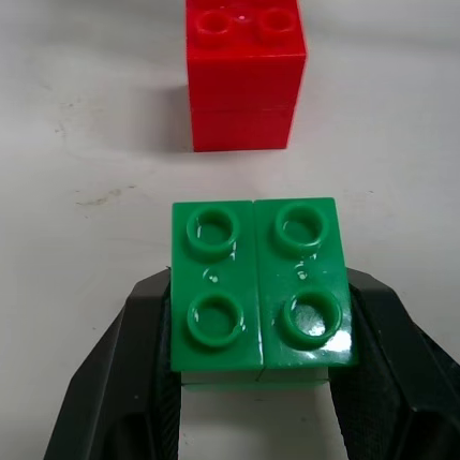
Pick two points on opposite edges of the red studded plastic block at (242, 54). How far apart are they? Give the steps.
Actual size ≈ 2.9 cm
Edges: (186, 55), (305, 53)
Size in pixels = √((305 − 186)² + (55 − 53)²) = 119 px
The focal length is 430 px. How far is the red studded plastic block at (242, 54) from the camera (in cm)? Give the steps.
Distance = focal length × actual size ÷ size in pixels = 430 × 2.9 ÷ 119 = 10.5 cm
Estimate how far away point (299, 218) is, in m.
0.083
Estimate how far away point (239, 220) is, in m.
0.082
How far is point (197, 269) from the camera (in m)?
0.079
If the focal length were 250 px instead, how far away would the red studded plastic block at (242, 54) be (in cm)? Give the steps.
Distance = focal length × actual size ÷ size in pixels = 250 × 2.9 ÷ 119 = 6.1 cm
